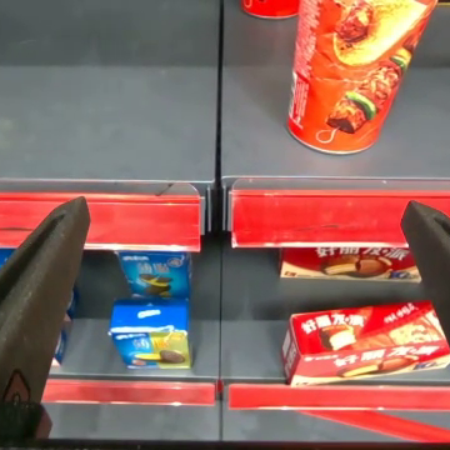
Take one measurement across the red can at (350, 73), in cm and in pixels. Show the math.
Actual span ~ 6.5 cm
Edge pixels: (292, 69), (402, 78)
Span in the image = sqrt((402 - 292)**2 + (78 - 69)**2) = 110 px
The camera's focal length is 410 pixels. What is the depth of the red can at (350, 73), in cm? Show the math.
Distance = focal length * actual span / span in the image = 410 * 6.5 / 110 = 24.2 cm
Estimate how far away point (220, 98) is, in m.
0.322
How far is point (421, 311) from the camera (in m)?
0.518
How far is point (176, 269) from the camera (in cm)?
57.9
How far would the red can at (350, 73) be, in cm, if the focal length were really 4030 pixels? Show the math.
Distance = focal length * actual span / span in the image = 4030 * 6.5 / 110 = 238.1 cm
